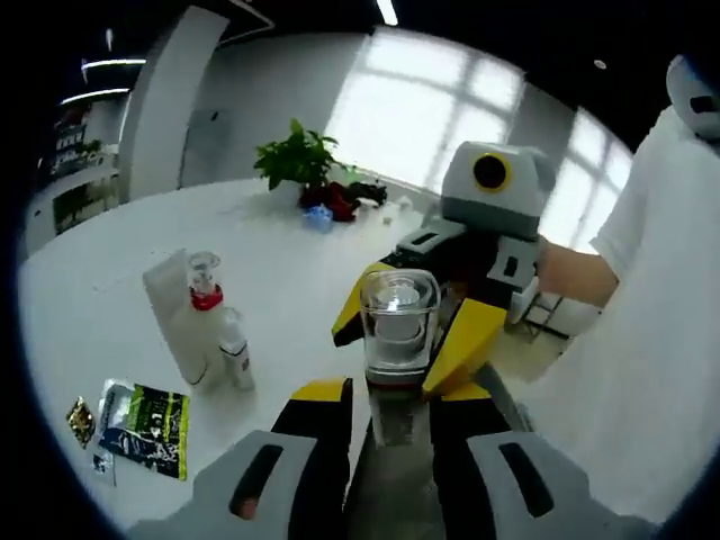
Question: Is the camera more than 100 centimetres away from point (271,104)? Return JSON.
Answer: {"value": true}

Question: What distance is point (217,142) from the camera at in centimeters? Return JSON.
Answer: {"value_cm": 201.7}

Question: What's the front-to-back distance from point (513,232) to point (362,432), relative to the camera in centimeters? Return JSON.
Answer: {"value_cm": 10.8}

